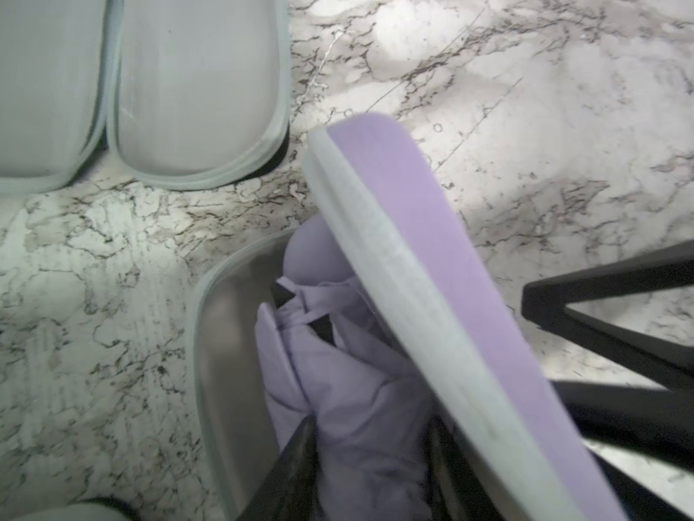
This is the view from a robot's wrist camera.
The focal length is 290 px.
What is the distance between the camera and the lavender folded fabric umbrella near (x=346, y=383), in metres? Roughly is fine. 0.09 metres from the camera.
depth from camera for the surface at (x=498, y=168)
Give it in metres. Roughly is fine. The depth is 0.16 metres.
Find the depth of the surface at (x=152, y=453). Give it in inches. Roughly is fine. I'd say 5 inches.
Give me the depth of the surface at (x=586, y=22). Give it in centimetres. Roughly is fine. About 20 centimetres.
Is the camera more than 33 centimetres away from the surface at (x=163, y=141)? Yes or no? no
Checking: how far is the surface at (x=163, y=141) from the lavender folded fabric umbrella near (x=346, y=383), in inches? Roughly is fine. The distance is about 5 inches.
